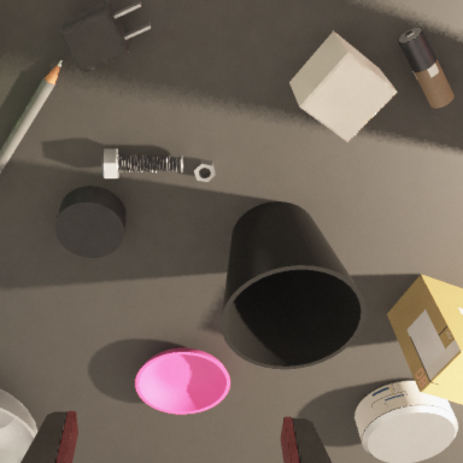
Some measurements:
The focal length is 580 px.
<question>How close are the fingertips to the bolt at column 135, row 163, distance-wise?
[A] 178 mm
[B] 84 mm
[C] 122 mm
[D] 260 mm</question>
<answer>D</answer>
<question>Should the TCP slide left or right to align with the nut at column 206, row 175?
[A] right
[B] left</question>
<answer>A</answer>
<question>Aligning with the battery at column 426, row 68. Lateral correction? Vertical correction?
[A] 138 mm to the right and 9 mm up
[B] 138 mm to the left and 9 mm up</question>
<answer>A</answer>
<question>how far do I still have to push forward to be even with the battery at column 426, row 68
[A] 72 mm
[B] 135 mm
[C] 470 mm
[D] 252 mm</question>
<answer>D</answer>
